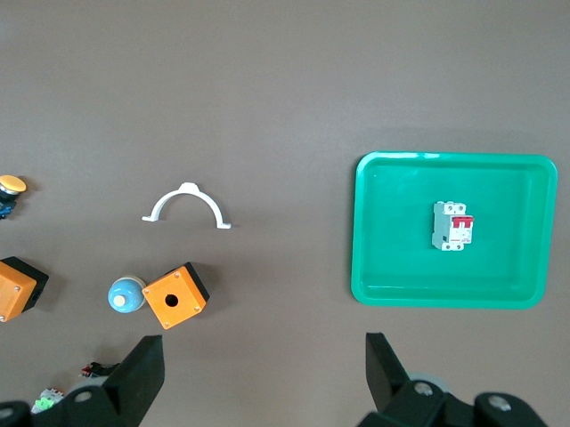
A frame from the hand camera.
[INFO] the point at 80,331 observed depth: 63.6 cm
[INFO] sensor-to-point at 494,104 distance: 57.6 cm
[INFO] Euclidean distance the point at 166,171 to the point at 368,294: 41.0 cm
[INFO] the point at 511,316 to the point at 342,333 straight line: 30.8 cm
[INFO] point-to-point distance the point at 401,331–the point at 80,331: 59.3 cm
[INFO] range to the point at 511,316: 62.0 cm
